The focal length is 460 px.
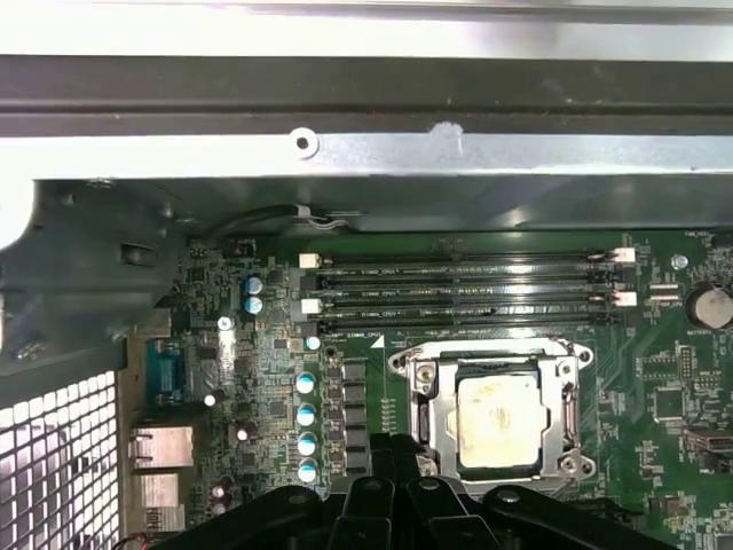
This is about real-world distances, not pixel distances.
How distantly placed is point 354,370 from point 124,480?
0.346ft

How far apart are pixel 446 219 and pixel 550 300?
7.5 cm

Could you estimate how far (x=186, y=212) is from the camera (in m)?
0.155

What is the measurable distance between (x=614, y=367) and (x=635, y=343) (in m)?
0.016

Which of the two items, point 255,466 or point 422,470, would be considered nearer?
point 422,470

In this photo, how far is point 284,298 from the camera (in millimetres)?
219

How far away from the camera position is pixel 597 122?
7.4 cm

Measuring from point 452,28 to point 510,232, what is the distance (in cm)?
12.2

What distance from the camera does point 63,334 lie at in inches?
4.57

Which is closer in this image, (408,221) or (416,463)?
(416,463)

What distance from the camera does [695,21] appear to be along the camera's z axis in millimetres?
256

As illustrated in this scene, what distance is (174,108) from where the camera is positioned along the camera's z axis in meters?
0.070

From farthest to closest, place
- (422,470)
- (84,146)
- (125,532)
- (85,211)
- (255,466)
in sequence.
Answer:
(255,466), (125,532), (422,470), (85,211), (84,146)

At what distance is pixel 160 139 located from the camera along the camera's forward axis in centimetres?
7.0

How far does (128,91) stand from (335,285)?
152mm

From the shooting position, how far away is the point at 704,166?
7.5 centimetres

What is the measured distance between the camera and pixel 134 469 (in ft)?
0.610

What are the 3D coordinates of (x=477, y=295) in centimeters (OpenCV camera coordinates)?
(5.5, 0.7, 22.3)

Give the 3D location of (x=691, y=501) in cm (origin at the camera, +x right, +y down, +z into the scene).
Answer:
(16.7, 11.3, 23.0)

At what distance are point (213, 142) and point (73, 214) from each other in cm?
5.3

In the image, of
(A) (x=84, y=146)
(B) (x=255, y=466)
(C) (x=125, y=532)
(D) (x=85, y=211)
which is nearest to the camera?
(A) (x=84, y=146)

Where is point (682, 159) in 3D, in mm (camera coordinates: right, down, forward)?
(53, -20, 75)
